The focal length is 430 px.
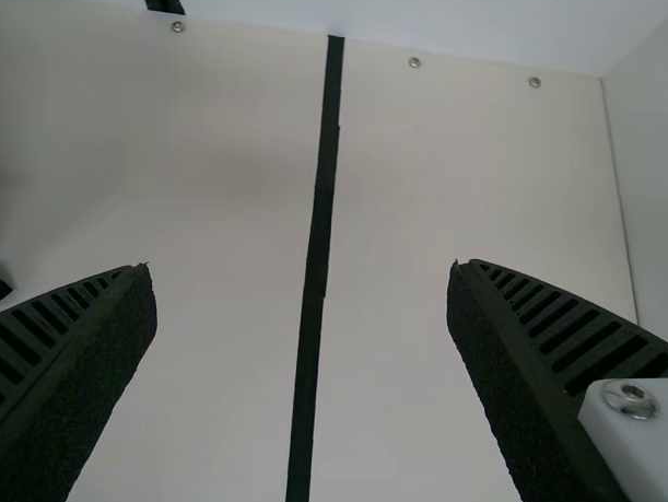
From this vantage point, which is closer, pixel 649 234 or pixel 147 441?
pixel 147 441

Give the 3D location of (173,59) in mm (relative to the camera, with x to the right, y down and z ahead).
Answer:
(-164, -196, 433)

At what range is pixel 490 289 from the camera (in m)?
0.099

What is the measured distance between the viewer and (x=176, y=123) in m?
0.412

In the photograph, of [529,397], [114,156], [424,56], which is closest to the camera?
[529,397]

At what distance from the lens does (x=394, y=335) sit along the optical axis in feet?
1.238

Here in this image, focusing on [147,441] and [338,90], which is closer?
[147,441]

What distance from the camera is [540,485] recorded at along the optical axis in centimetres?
6.7

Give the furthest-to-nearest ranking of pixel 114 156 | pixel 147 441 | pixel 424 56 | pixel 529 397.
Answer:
pixel 424 56
pixel 114 156
pixel 147 441
pixel 529 397

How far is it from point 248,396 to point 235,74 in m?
0.313

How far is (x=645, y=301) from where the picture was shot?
0.408 metres

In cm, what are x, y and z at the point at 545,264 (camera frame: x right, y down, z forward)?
(20.5, 1.3, 41.7)

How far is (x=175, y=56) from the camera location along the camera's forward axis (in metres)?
0.435

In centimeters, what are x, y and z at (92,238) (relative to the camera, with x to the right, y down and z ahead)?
(-20.9, -1.1, 36.9)

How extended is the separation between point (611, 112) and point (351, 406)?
428 mm

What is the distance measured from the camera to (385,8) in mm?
431

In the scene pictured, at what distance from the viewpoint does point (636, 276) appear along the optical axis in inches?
16.57

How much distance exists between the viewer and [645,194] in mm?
421

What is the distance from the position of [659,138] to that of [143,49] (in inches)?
20.42

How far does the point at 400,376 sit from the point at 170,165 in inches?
11.12

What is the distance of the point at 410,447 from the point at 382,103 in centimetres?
33.1

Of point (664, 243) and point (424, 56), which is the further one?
point (424, 56)

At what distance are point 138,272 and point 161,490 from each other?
286mm
